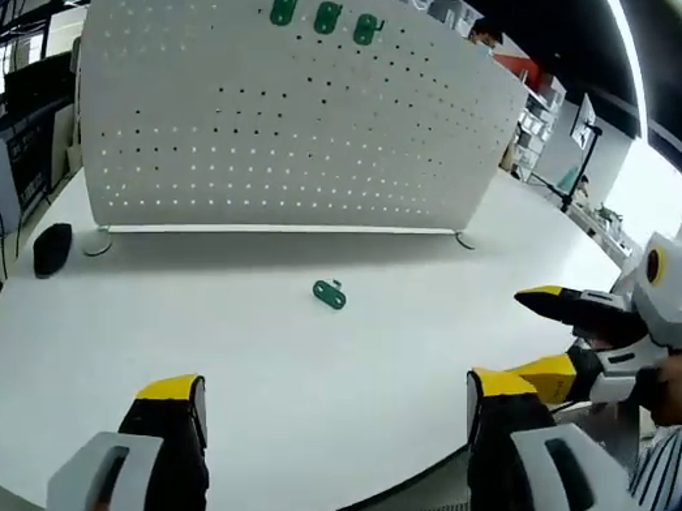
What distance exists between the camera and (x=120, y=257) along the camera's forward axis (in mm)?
282

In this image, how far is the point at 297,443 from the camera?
0.643ft

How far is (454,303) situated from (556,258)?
60.7 cm

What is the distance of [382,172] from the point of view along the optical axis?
41.3 cm

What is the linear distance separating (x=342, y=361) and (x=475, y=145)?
0.428 m

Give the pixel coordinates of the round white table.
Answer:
[240, 368]

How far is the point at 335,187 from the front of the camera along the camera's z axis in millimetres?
403

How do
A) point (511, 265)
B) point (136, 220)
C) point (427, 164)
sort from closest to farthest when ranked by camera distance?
point (136, 220), point (427, 164), point (511, 265)

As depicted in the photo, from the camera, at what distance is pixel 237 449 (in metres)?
0.176

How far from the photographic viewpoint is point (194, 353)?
0.759 feet

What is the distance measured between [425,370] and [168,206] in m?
0.392

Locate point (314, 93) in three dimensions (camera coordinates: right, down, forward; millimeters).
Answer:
(-31, -199, 297)

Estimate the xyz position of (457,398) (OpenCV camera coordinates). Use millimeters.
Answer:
(134, 165, 268)

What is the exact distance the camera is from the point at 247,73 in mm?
252

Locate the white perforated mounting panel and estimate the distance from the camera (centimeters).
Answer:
(291, 108), 30.2 centimeters

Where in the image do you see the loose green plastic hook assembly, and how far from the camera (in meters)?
[327,296], 0.326 meters

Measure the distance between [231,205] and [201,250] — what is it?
76 mm

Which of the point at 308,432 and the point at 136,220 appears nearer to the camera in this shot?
the point at 308,432

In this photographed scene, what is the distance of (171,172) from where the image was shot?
11.66 inches

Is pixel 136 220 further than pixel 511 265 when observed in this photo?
No
